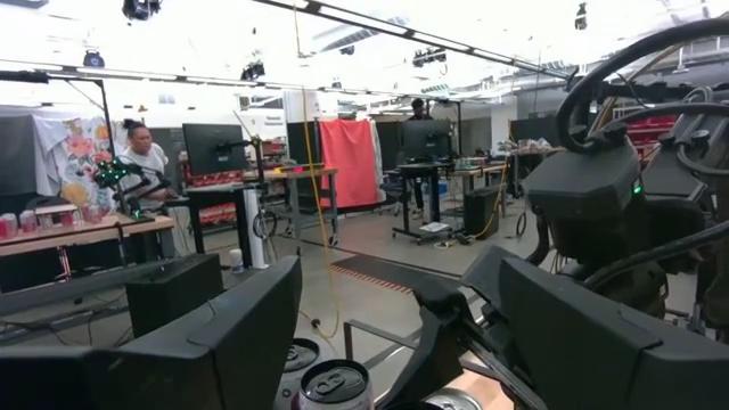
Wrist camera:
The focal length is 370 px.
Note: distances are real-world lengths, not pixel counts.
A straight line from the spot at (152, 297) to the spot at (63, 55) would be 358 cm long.
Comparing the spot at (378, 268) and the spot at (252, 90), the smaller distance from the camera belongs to the spot at (378, 268).
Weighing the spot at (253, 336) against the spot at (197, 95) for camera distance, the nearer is the spot at (253, 336).
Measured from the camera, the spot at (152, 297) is 204 cm away.
